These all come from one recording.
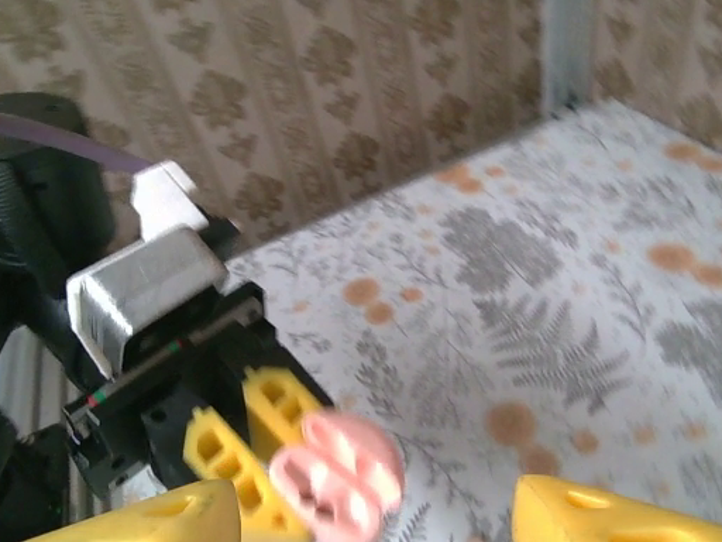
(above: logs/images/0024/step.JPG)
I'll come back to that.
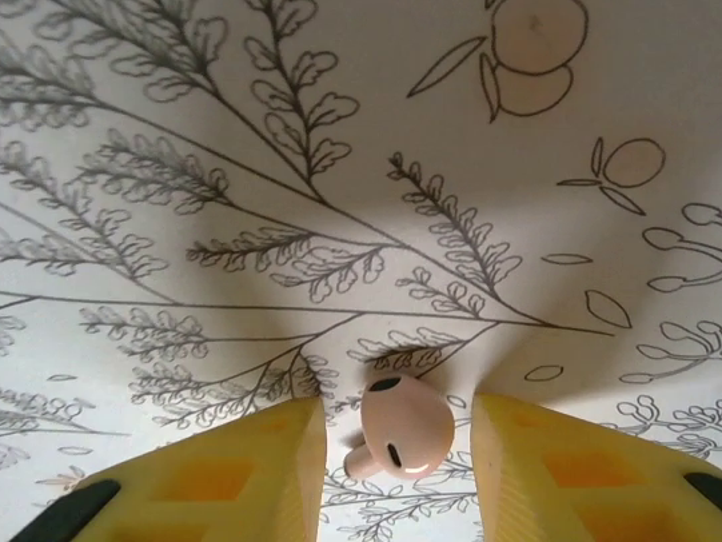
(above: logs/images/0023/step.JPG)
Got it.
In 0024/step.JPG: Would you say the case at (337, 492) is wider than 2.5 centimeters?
Yep
